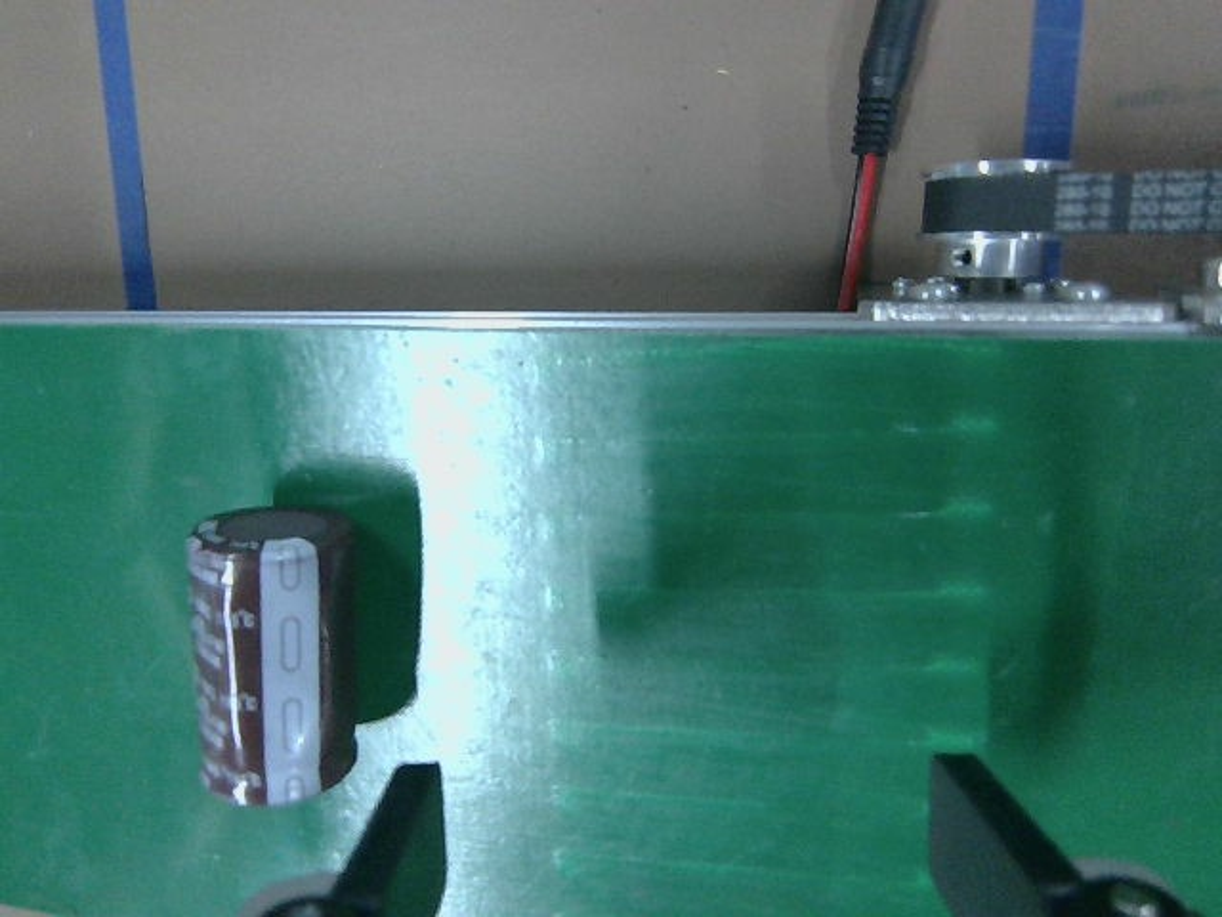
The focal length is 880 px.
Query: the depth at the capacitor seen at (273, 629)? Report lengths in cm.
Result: Approx. 17.1cm.
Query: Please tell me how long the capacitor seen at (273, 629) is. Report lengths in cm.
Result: Approx. 6.0cm.
